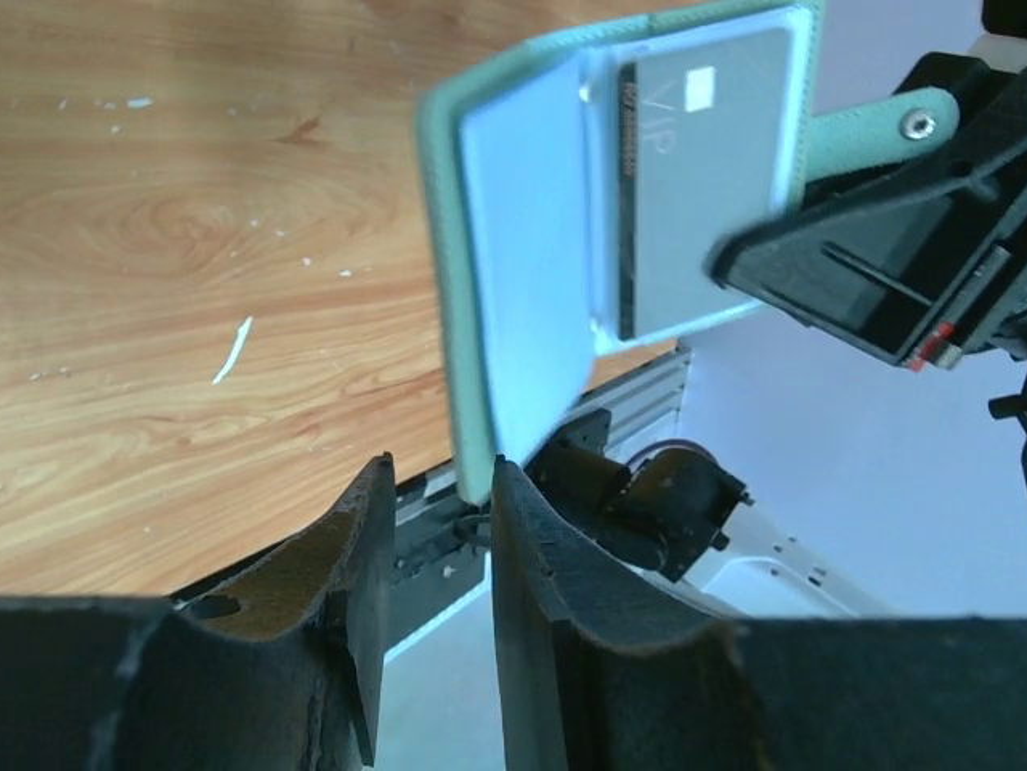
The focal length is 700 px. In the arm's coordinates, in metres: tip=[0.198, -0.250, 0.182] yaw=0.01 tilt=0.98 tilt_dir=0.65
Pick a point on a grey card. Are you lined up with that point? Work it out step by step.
Grey card: at (710, 95)
Where the gripper would land if it went straight down: (78, 320)
Gap right in the image ≈ 0.104 m
Gap up in the image ≈ 0.079 m
Image right, in the arm's axes = (cos(yaw), sin(yaw)) = (cos(0.01), sin(0.01)) = (1.000, 0.010)
Image up, in the arm's axes = (-sin(yaw), cos(yaw)) = (-0.010, 1.000)
Move = gap right × image right + gap up × image up = 0.104 × (1.000, 0.010) + 0.079 × (-0.010, 1.000) = (0.103, 0.080) m
New position = tip + move = (0.198, -0.250) + (0.103, 0.080) = (0.301, -0.170) m
Length of the move = √(0.103² + 0.080²) = 0.130 m
Lined up (within 0.02 m)? 0.130 ≥ 0.02, so no
